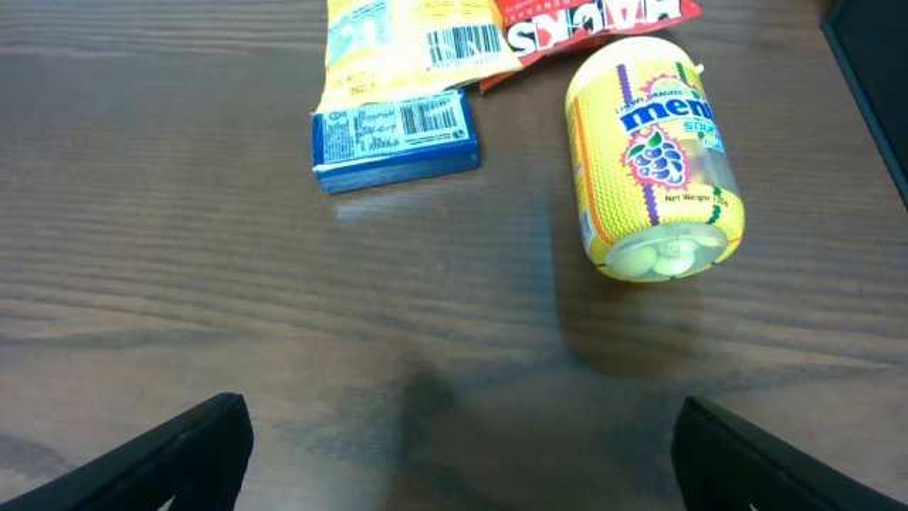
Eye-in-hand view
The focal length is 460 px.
<question>If the box drawn around the blue Oreo pack is expanded until it covers the red snack packet at (549, 26) too, which vertical edge of the box stays where it was, the right or left one?</question>
<answer>left</answer>
<question>To have a horizontal scan of the image reach the yellow packet at (412, 47) before the red snack packet at (549, 26), should it begin at the right or left edge?</question>
<answer>left</answer>
<question>Rotate this image 180 degrees: would the blue Oreo pack then appear lower than the yellow packet at (412, 47)?</question>
<answer>no</answer>
